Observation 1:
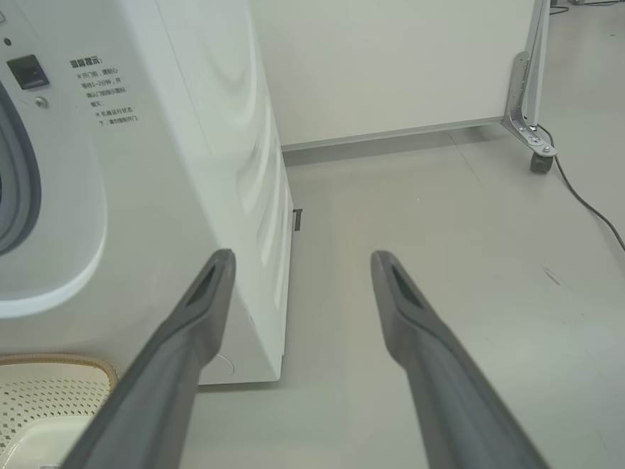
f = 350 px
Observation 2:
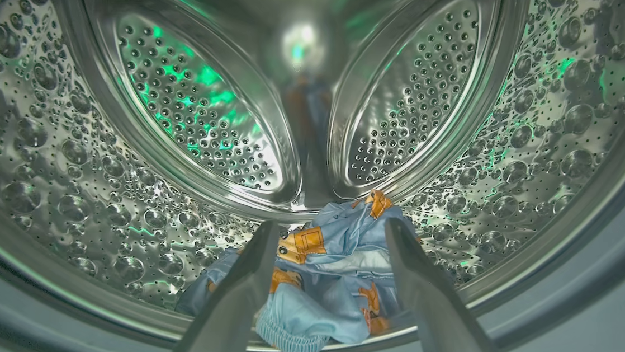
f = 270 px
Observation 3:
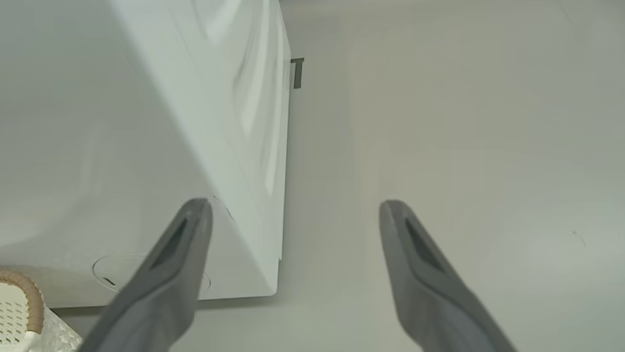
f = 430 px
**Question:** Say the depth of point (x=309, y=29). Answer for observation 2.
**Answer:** I'd say 30.3 cm.

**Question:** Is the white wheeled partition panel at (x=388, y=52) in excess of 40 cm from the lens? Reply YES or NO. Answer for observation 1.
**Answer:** YES

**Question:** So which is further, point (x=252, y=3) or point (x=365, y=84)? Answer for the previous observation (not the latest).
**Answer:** Point (x=365, y=84) is further.

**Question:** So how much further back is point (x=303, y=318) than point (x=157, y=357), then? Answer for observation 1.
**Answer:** Around 55.5 cm deeper.

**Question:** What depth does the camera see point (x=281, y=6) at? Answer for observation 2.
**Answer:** Depth: 29.0 cm.

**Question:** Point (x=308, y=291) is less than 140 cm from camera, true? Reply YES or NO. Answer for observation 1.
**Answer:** YES

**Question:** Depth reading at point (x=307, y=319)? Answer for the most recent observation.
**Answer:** It's about 45.3 cm away.

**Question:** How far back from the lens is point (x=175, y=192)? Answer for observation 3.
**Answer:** 30.8 cm or so.

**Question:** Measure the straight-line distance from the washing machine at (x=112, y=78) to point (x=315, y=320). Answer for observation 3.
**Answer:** Best guess: 32.0 cm.

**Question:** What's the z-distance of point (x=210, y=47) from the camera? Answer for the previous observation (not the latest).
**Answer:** Point (x=210, y=47) sits about 32.5 cm away.

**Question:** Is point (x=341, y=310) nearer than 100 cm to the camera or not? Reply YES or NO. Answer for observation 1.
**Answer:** YES

